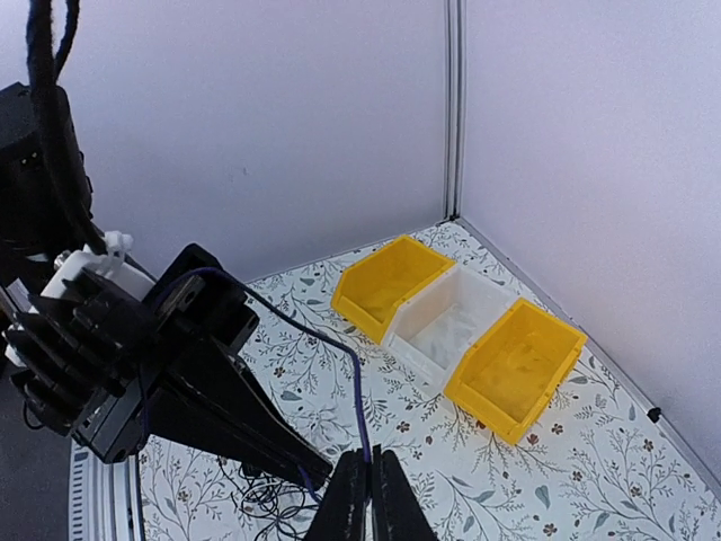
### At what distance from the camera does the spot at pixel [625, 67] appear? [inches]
14.2 inches

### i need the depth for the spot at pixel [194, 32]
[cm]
49.1 centimetres

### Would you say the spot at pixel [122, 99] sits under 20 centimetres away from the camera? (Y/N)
N

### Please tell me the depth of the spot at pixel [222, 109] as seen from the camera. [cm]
58.8 centimetres

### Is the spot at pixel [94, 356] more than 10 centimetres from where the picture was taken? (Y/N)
N

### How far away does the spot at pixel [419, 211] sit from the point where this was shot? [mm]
876 millimetres

